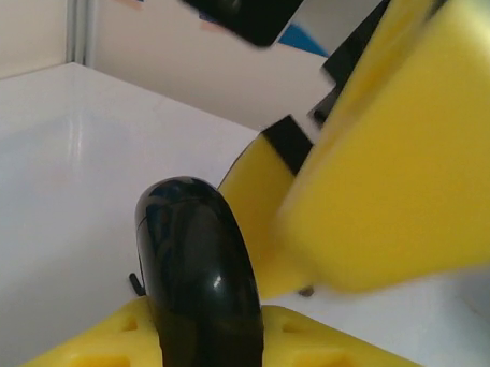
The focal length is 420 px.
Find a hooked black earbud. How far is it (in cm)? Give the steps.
Position in the image: (197, 270)
Edge pixels: (149, 304), (254, 280)
Span in the image = √((254 - 149)² + (304 - 280)²) = 108 px
Actual span ≈ 1.9 cm
Depth = focal length · actual span / span in the image = 420 · 1.9 / 108 = 7.4 cm
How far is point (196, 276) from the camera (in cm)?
7.1
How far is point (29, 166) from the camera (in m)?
0.46
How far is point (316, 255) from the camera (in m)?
0.06
